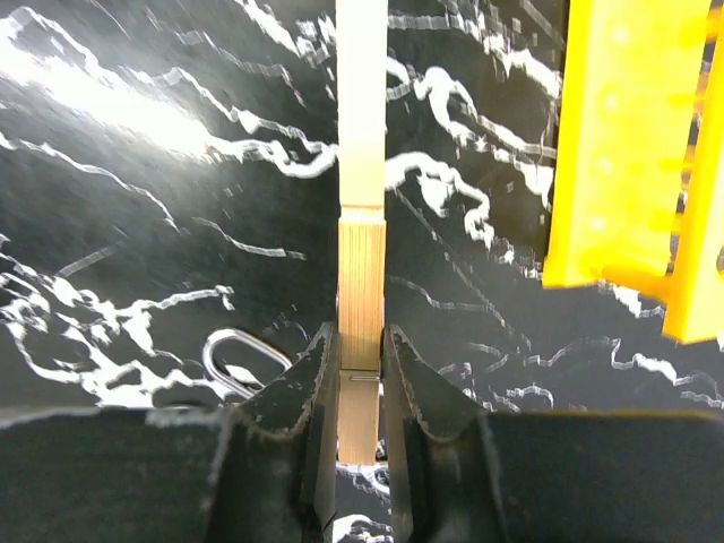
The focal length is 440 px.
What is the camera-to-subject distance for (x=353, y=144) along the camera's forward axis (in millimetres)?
121

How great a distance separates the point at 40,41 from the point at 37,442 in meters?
0.202

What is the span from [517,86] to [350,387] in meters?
0.178

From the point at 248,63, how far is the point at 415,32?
0.079 metres

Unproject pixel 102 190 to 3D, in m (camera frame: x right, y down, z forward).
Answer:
(-0.115, -0.037, 0.191)

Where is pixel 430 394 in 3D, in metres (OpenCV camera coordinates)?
(0.012, 0.023, 0.086)

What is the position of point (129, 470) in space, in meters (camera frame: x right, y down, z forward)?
(-0.017, 0.014, 0.031)

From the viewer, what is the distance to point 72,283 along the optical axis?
0.651ft

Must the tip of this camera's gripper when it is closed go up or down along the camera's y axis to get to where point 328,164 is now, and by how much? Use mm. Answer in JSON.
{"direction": "up", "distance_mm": 73}

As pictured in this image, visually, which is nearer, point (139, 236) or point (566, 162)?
point (139, 236)

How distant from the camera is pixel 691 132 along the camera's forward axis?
255 mm

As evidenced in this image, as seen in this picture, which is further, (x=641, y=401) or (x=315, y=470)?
(x=641, y=401)

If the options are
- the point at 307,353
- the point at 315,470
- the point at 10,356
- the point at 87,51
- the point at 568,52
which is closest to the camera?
the point at 315,470

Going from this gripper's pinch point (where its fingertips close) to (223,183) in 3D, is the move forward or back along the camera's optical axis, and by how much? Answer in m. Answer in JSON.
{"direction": "forward", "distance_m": 0.054}

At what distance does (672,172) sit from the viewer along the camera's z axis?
0.248 m

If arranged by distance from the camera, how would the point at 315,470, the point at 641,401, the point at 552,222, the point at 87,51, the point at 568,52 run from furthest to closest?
the point at 641,401
the point at 552,222
the point at 568,52
the point at 87,51
the point at 315,470

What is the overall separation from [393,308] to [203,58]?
15.0cm

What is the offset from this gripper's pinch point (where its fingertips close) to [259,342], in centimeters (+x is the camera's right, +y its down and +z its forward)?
(-5.3, 1.5, 7.9)

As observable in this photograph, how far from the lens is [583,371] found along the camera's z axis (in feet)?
0.962

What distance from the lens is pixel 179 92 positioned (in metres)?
0.188

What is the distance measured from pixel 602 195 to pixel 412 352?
7.23 inches

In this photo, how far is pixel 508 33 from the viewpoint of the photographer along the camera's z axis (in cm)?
21.6

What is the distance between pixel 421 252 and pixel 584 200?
9.3cm

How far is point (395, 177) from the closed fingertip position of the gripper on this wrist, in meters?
0.102

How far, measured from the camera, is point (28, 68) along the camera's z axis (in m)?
0.173

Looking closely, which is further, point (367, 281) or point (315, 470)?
point (367, 281)

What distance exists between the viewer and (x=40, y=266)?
0.193m
